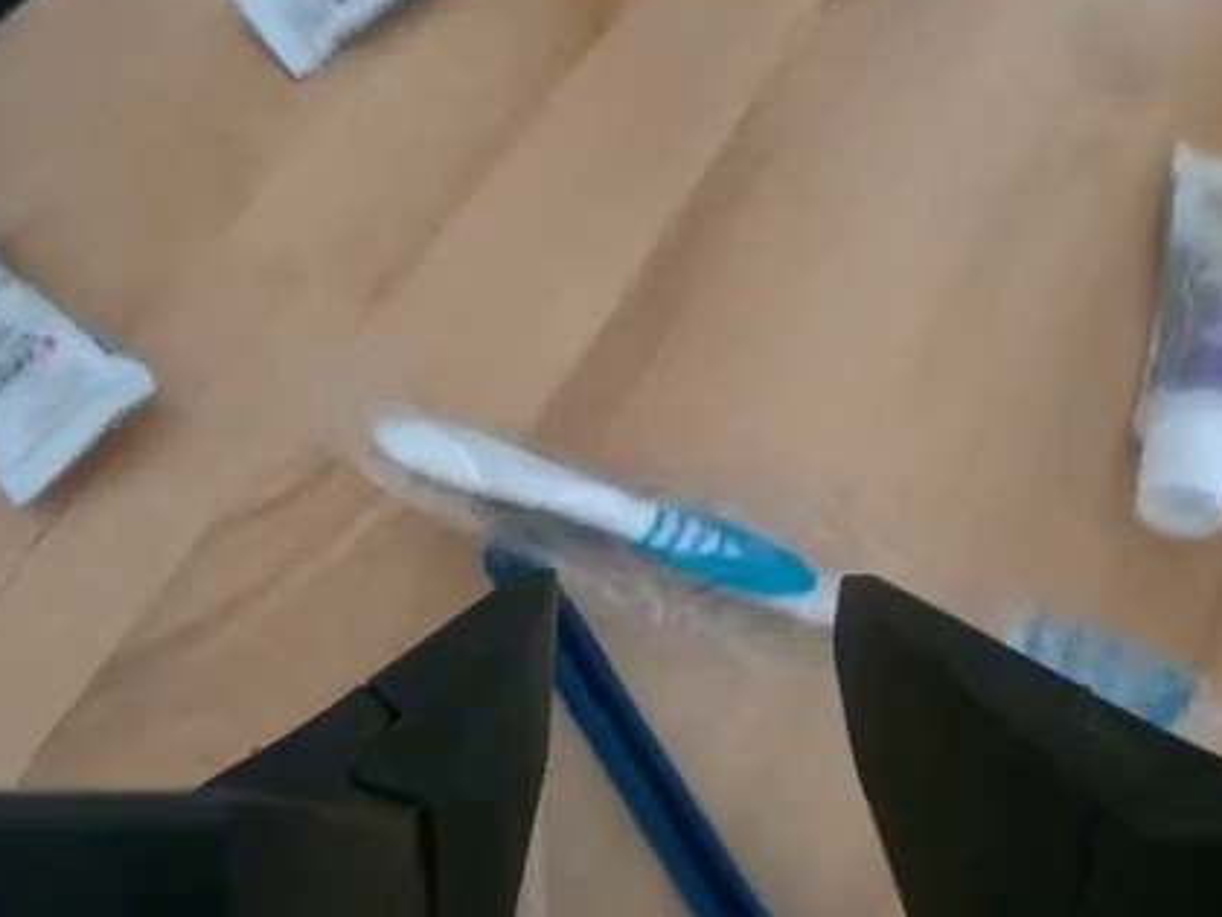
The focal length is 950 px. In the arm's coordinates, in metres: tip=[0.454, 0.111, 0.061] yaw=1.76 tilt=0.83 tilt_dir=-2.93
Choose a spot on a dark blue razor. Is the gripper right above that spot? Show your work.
Dark blue razor: at (650, 769)
Where the gripper would land: (693, 722)
Gap right in the image ~ -0.009 m
Gap up in the image ~ -0.009 m
Image right, in the arm's axes = (cos(yaw), sin(yaw)) = (cos(1.76), sin(1.76)) = (-0.188, 0.982)
Image up, in the arm's axes = (-sin(yaw), cos(yaw)) = (-0.982, -0.188)
Move = gap right * image right + gap up * image up = -0.009 * (-0.188, 0.982) + (-0.009) * (-0.982, -0.188) = (0.011, -0.007) m
Target = tip + move = (0.454, 0.111) + (0.011, -0.007) = (0.465, 0.104) m
Distance to move = sqrt(0.011**2 + (-0.007)**2) = 0.013 m
Lined up (within 0.02 m)? 0.013 < 0.02, so yes
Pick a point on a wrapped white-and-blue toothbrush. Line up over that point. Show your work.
Wrapped white-and-blue toothbrush: at (609, 522)
Where the gripper would land: (693, 722)
Gap right in the image ~ -0.016 m
Gap up in the image ~ 0.036 m
Image right, in the arm's axes = (cos(yaw), sin(yaw)) = (cos(1.76), sin(1.76)) = (-0.188, 0.982)
Image up, in the arm's axes = (-sin(yaw), cos(yaw)) = (-0.982, -0.188)
Move = gap right * image right + gap up * image up = -0.016 * (-0.188, 0.982) + 0.036 * (-0.982, -0.188) = (-0.032, -0.022) m
Target = tip + move = (0.454, 0.111) + (-0.032, -0.022) = (0.422, 0.089) m
Distance to move = sqrt((-0.032)**2 + (-0.022)**2) = 0.039 m
Lined up already (within 0.02 m)? 0.039 >= 0.02, so no
